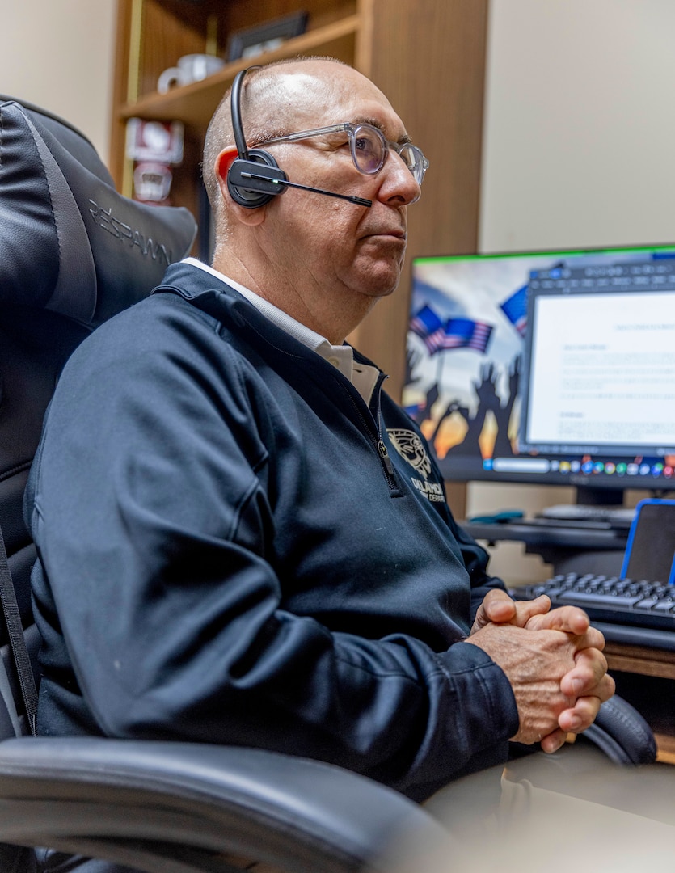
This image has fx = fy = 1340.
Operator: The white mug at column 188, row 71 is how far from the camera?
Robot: Around 2.26 meters
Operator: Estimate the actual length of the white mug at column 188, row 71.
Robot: Around 0.12 meters
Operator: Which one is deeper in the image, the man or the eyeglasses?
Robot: The eyeglasses
